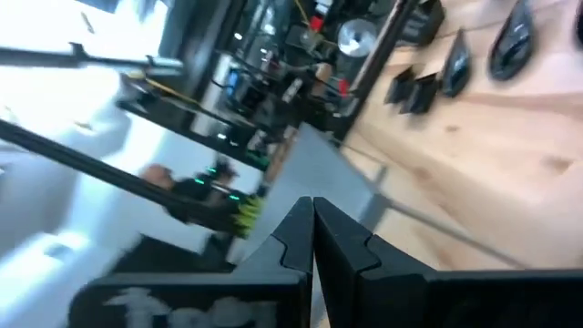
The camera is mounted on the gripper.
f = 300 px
<question>Work out which of pixel [125, 128] and pixel [134, 238] is closer to the camera.
[1] pixel [125, 128]
[2] pixel [134, 238]</question>
<answer>1</answer>
<question>Work out which of pixel [93, 258] and pixel [64, 131] is closer to the camera.
[1] pixel [64, 131]
[2] pixel [93, 258]</question>
<answer>1</answer>
<question>How far are pixel [134, 238] and pixel [64, 131] from each other?
[1] 8.0 ft
[2] 3.2 ft
[3] 5.1 ft</question>
<answer>3</answer>
